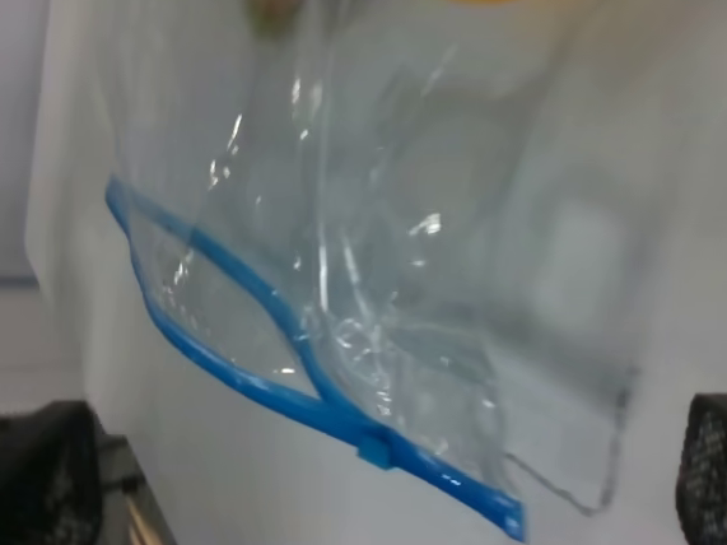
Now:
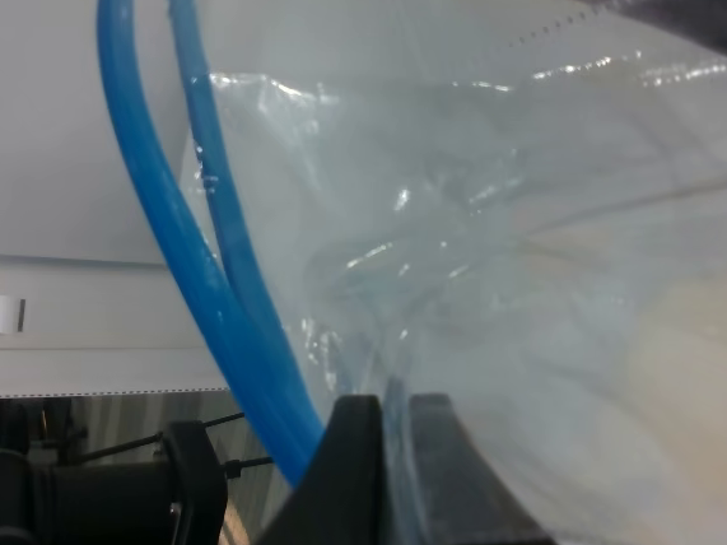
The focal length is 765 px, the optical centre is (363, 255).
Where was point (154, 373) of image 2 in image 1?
[47, 393]
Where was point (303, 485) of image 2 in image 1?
on the gripper
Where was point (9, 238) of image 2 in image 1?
out of view
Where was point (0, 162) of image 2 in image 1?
out of view
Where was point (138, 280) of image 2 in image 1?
[22, 298]
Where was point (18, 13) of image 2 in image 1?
out of view
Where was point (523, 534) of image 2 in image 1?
on the gripper
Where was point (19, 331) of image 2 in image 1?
out of view
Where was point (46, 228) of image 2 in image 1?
out of view
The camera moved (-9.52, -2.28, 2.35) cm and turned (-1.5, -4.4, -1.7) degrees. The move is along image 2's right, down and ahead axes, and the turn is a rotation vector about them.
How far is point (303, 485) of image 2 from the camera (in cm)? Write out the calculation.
Same point in image 1: it moves with the camera, so can't triangulate
Depth ~ 8.9 cm
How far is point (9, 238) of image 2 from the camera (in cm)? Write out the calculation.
Same point in image 1: out of view, so can't triangulate
Depth ~ 96.8 cm
